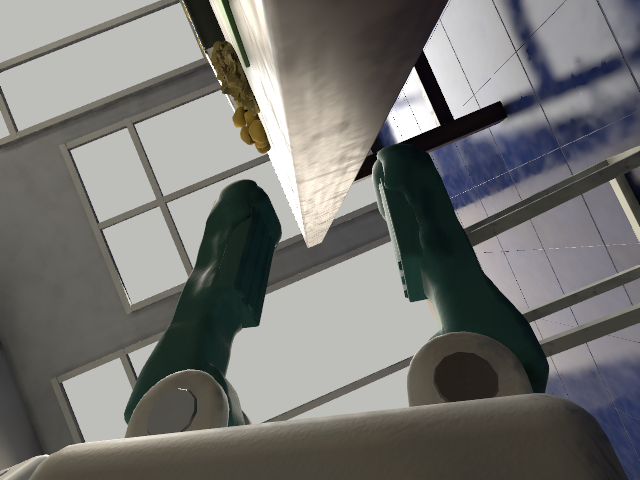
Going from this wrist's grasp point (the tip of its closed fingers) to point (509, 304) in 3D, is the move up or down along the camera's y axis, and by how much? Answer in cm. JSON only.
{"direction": "down", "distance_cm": 2.4}

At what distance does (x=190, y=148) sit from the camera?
285.7 cm

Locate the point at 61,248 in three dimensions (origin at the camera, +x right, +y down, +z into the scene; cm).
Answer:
(-177.2, 5.8, 280.5)

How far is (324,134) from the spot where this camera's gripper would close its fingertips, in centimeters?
8.3

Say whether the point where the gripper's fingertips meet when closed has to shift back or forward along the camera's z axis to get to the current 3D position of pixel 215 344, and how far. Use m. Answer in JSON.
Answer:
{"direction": "back", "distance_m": 0.033}

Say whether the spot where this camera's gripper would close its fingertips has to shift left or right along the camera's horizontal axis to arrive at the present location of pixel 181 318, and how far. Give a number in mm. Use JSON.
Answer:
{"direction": "left", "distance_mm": 32}

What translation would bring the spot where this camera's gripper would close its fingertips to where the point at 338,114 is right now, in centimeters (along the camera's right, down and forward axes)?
(0.7, -4.1, 5.4)

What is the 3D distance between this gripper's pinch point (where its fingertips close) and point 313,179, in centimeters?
17.2

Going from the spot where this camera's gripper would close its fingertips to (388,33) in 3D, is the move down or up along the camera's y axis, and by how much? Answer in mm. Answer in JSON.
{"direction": "up", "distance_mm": 49}

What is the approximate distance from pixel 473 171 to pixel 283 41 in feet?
5.722

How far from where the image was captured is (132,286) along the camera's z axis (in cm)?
279.4

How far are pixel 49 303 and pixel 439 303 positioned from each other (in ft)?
10.862

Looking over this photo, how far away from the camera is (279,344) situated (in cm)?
279.4

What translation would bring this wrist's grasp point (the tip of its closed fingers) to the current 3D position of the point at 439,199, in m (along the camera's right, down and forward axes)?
(0.027, 0.003, -0.026)

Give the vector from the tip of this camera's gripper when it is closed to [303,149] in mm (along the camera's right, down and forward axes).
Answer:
(-10, -33, 84)

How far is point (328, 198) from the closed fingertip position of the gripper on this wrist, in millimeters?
301

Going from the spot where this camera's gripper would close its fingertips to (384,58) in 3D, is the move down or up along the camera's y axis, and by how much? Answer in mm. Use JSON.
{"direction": "up", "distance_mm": 49}

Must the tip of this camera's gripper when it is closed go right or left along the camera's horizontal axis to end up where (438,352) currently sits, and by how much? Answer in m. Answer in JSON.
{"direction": "right", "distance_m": 0.018}

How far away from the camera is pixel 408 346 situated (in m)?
2.813
